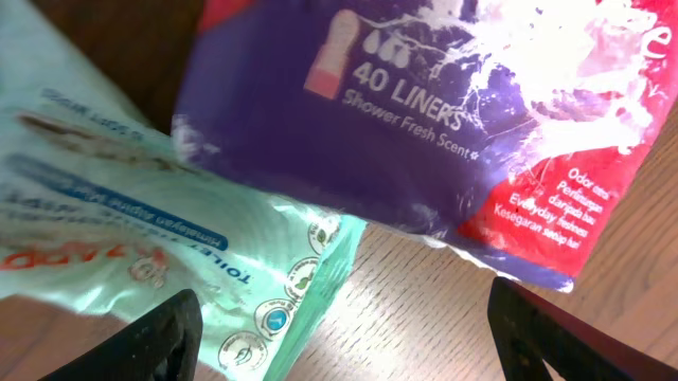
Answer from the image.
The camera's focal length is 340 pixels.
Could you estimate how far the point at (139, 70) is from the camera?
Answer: ~10.9 centimetres
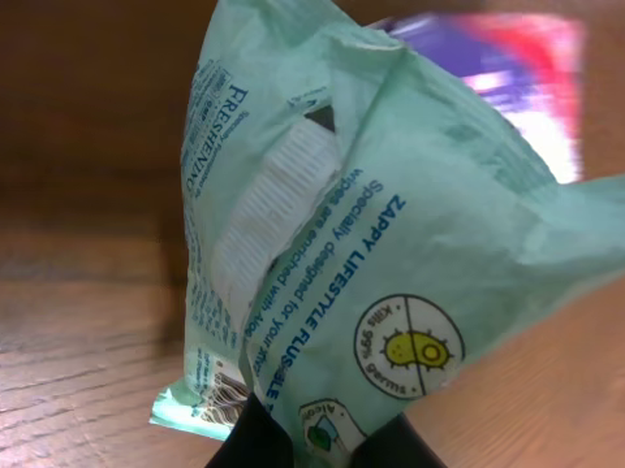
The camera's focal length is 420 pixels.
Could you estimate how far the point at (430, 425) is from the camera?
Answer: ~26.1 centimetres
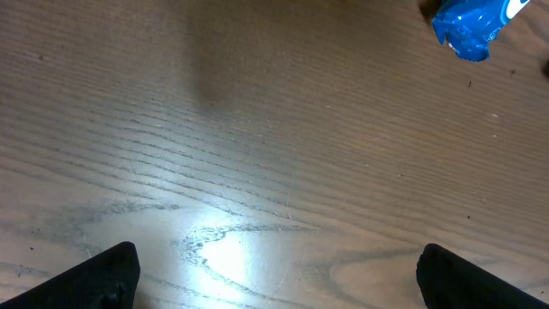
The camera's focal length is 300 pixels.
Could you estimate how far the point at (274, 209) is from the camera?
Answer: ~23.3 centimetres
